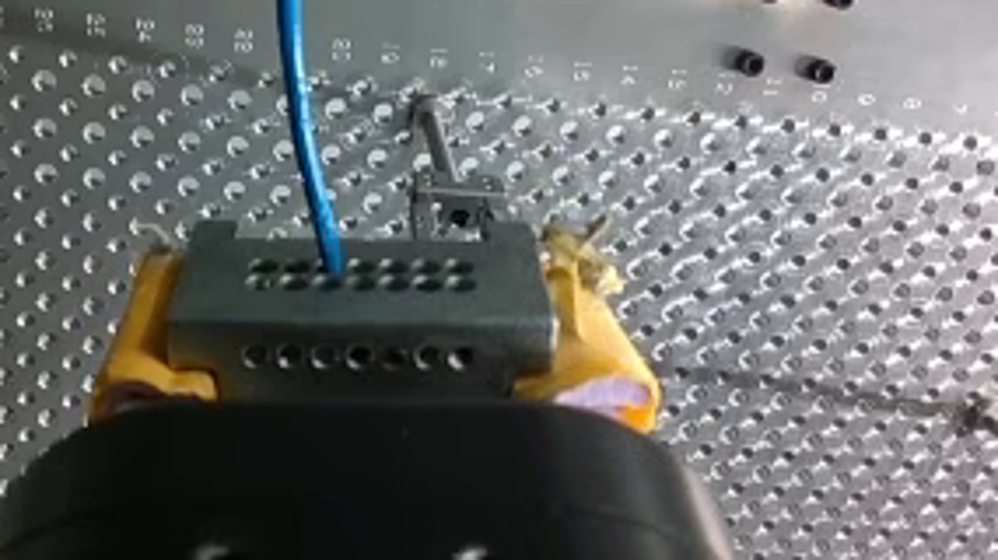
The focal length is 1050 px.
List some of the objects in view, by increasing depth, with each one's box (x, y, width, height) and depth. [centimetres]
black screw: [798, 56, 39, 28], 43.6 cm
metal rod: [413, 94, 46, 88], 43.8 cm

